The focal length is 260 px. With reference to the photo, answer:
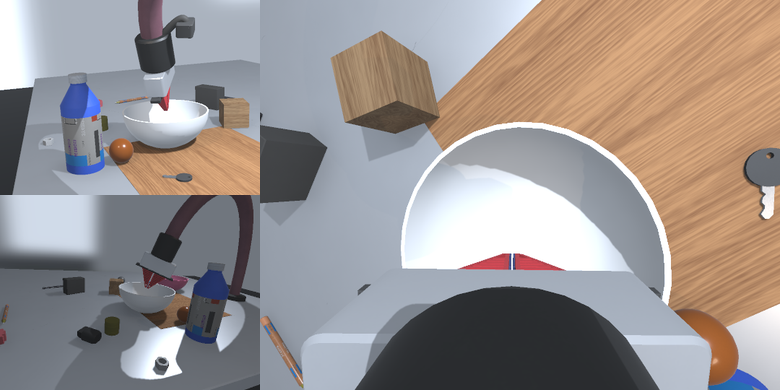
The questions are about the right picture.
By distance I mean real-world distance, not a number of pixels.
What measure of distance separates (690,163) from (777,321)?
0.12m

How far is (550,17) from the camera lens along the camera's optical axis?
204 mm

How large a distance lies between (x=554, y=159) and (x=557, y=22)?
0.11 meters

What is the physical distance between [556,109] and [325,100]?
9.98 inches

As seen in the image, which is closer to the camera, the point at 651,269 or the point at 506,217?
the point at 651,269

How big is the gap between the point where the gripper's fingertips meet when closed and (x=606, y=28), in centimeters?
18.1

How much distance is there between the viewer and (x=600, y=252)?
0.635ft

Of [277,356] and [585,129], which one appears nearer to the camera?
[585,129]

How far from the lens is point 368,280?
27.7 cm

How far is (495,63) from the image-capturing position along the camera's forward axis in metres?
0.22

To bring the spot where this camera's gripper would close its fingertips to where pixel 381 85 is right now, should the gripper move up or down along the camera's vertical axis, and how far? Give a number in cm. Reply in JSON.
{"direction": "up", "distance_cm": 11.9}

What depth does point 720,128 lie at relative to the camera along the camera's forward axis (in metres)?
0.17

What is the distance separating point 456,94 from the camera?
0.763 feet

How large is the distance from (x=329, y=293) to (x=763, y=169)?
1.369 feet

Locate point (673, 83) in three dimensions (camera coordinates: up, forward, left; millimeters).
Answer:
(78, 181, -108)

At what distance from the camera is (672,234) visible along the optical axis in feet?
0.61

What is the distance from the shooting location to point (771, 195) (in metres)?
0.17

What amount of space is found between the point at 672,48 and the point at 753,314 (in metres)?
0.19

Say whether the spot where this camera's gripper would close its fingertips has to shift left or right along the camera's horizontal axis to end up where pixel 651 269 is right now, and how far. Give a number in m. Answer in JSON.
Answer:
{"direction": "right", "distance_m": 0.080}

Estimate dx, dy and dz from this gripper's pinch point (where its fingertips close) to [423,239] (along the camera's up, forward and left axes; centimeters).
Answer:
(0.5, 3.9, 6.7)

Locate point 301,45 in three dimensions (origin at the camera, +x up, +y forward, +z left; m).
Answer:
(0.167, 0.287, 0.243)

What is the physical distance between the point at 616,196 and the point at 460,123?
0.490ft

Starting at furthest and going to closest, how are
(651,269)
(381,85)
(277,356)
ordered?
1. (277,356)
2. (381,85)
3. (651,269)

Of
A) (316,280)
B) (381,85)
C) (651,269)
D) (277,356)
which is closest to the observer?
(651,269)

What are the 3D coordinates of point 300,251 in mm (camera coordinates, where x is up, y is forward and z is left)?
(-67, 306, 260)

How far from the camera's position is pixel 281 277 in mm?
319
